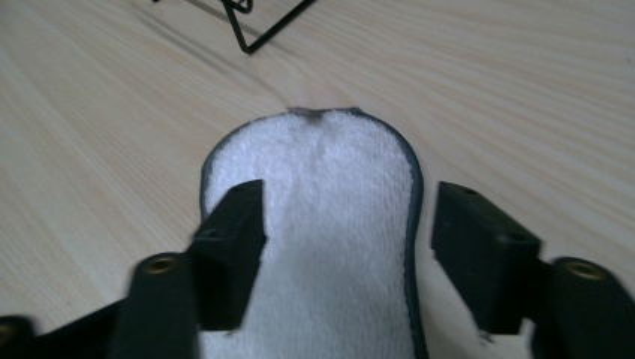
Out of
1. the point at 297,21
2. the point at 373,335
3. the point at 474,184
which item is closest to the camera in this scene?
the point at 373,335

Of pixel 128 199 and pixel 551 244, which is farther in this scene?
pixel 128 199

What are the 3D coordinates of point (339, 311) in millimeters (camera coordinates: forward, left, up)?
(129, -9, -53)

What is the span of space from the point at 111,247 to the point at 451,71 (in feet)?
0.645

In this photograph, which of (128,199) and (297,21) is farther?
(297,21)

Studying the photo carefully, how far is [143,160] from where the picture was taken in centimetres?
17.6

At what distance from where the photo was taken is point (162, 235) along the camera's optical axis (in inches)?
6.05

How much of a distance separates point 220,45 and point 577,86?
205mm

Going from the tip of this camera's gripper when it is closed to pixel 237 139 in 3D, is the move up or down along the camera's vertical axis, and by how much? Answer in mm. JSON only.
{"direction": "up", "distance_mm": 27}

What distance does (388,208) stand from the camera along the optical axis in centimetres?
14.6

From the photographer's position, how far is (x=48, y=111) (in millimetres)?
202

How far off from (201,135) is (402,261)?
0.123 metres

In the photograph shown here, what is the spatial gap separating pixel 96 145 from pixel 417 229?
7.05 inches

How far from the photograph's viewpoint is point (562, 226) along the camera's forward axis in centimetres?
13.4

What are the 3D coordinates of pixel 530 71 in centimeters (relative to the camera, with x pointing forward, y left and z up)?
(17.2, -11.4, 5.8)

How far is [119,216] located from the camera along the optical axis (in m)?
0.161

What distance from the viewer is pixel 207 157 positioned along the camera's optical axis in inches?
6.70

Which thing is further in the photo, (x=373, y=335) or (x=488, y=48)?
(x=488, y=48)

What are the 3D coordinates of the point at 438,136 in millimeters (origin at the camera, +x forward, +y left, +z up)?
(161, -60, 21)

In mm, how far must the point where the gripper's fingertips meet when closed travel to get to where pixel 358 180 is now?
43

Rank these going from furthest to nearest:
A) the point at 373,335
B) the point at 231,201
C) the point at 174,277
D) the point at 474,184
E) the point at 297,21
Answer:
1. the point at 297,21
2. the point at 474,184
3. the point at 373,335
4. the point at 231,201
5. the point at 174,277

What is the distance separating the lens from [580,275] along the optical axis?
0.062 m

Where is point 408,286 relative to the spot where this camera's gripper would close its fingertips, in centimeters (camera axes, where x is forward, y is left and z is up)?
(1.7, -2.7, -3.6)

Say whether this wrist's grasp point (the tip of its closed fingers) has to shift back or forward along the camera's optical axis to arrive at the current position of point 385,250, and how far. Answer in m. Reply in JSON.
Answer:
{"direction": "forward", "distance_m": 0.026}

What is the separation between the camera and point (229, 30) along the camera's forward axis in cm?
21.8

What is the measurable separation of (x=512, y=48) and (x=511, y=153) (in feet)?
0.230
